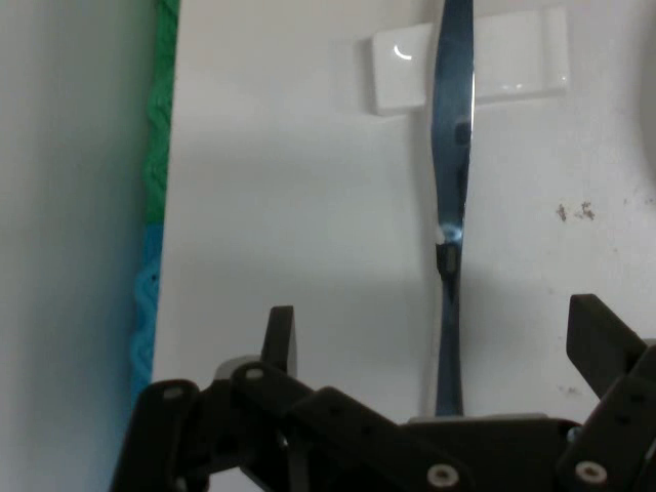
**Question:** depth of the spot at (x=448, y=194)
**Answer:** about 10.0 inches

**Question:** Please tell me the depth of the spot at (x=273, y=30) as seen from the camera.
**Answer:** about 10.8 inches

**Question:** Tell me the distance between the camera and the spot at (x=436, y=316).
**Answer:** about 10.5 inches

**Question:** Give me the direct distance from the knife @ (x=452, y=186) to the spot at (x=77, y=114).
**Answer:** about 7.1 inches

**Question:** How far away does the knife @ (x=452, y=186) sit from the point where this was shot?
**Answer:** about 10.0 inches

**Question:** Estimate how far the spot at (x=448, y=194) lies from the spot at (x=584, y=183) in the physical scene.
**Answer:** about 2.1 inches

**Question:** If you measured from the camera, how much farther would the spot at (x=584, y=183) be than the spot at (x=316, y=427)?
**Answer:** about 5.6 inches

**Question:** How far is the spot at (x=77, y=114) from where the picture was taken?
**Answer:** about 11.8 inches

